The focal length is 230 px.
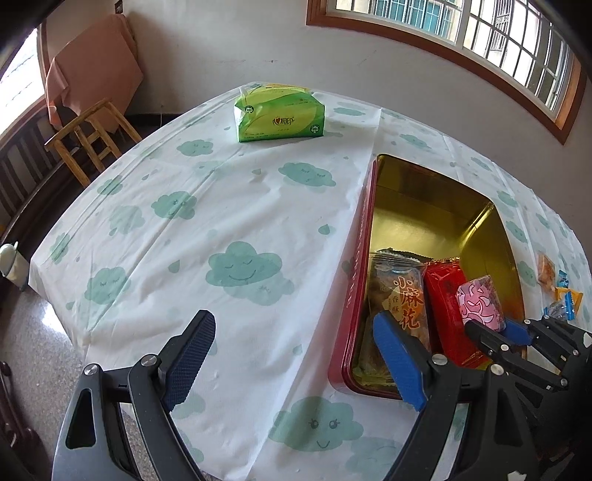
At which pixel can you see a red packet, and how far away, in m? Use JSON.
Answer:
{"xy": [444, 300], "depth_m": 0.159}

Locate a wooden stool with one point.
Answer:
(89,137)

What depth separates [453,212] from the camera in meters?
0.251

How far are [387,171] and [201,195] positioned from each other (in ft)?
0.718

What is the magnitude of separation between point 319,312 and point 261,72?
1.409m

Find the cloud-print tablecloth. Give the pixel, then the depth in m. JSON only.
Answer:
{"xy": [222, 222], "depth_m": 0.225}

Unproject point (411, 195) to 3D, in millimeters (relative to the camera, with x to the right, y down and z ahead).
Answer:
(149, -71, 257)

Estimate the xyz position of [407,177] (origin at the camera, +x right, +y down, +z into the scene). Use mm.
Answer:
(135, -89, 239)

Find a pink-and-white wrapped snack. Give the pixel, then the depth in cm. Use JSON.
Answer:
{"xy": [481, 302], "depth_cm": 13.6}

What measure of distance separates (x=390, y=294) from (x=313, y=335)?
0.216 feet

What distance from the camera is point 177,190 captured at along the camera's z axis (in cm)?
25.0

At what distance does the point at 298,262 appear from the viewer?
20.4 cm

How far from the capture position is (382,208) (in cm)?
24.9

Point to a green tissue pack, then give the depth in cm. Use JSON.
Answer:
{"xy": [279, 113], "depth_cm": 29.0}

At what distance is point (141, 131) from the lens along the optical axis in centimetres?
157.6

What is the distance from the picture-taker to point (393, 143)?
1.139 ft

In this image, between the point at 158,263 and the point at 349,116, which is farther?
the point at 349,116

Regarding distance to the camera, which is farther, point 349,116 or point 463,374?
point 349,116

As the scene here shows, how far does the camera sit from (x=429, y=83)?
0.731 meters

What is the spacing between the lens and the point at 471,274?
20.6 cm

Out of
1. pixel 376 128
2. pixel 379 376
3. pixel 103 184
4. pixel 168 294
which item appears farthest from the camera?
pixel 376 128

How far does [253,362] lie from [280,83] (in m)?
1.387
